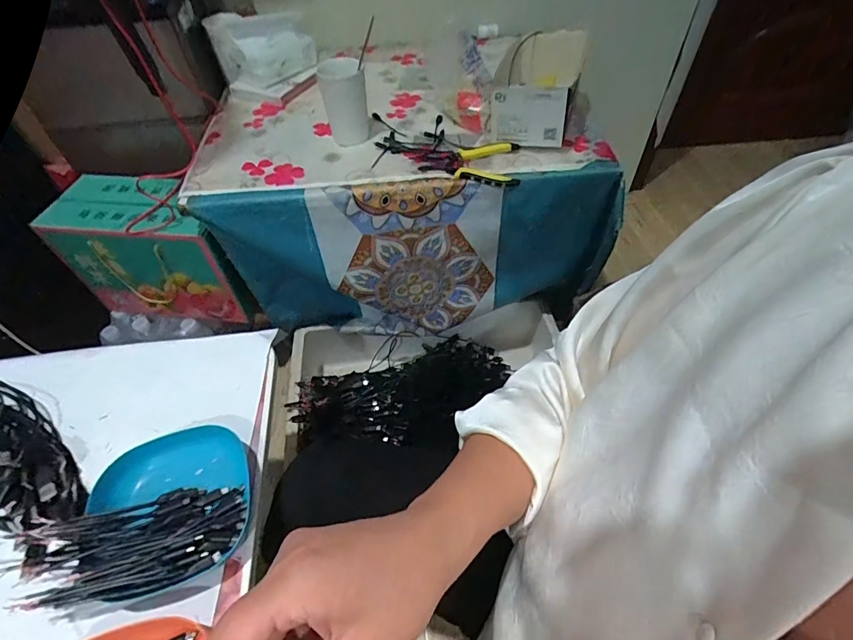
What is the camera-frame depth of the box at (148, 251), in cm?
89.2
